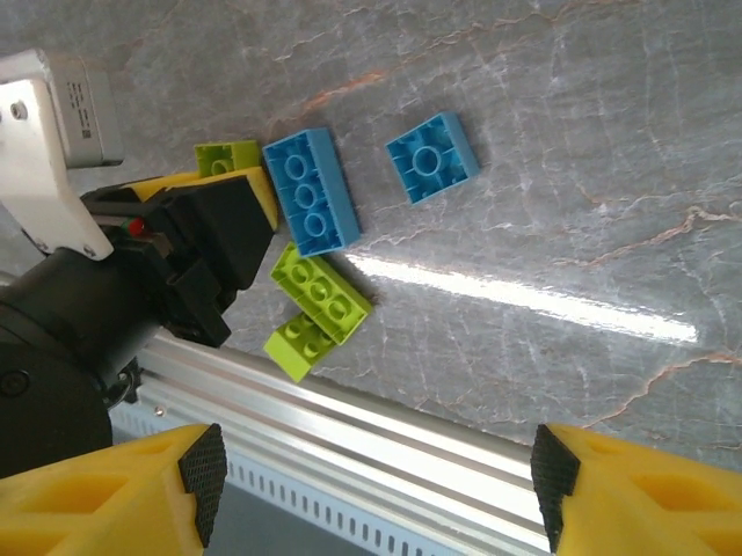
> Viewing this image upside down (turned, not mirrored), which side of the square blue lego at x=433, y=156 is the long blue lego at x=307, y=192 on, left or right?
right
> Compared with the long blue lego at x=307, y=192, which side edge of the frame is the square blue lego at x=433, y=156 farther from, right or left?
left
